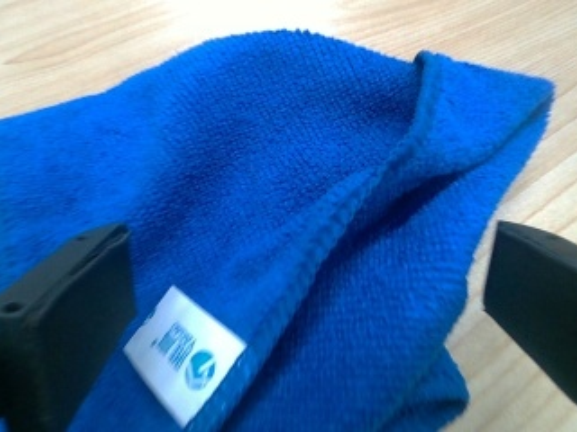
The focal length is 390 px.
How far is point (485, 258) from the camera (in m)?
0.122
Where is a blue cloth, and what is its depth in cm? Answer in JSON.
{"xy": [262, 207], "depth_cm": 10.6}
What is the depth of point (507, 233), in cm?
8.2
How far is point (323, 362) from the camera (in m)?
0.076
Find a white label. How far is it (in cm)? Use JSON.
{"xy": [184, 355], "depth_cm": 8.8}
